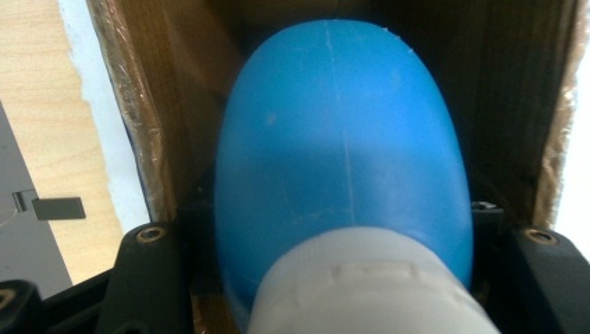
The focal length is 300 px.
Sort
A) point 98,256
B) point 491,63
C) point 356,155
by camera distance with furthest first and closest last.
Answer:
1. point 98,256
2. point 491,63
3. point 356,155

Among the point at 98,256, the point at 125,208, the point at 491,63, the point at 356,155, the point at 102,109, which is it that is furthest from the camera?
the point at 98,256

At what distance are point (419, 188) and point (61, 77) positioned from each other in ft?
0.950

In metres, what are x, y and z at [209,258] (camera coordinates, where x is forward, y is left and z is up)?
(0.082, 0.023, -0.025)

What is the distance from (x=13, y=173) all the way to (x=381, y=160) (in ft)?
1.136

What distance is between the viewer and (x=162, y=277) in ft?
0.198

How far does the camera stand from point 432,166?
6.8cm

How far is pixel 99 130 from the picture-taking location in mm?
247

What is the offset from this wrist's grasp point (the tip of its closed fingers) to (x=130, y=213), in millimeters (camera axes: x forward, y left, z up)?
(156, 158, -34)

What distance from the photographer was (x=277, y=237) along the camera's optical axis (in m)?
0.067

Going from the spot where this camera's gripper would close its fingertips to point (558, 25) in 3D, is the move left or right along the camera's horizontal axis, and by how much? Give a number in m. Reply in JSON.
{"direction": "right", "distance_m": 0.047}

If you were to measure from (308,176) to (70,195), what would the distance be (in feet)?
0.982

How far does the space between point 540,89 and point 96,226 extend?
1.101ft

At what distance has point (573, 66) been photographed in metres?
0.064

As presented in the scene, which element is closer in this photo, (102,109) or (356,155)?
(356,155)

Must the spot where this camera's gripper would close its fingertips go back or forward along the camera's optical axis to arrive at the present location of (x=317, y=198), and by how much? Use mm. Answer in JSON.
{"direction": "back", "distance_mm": 48}

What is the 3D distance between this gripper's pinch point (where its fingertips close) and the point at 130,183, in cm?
21.1

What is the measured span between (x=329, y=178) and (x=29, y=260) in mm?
378

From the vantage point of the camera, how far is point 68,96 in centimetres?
24.7

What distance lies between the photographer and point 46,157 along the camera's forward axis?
0.266m

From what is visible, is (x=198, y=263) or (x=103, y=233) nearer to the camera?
(x=198, y=263)

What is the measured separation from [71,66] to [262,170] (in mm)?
255

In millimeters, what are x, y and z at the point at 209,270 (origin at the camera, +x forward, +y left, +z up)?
(83, 24, -29)

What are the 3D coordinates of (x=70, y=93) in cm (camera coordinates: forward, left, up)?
(24.7, 18.5, 6.1)

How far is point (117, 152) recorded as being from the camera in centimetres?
25.2

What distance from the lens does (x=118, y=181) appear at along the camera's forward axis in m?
0.261

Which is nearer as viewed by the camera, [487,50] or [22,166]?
[487,50]
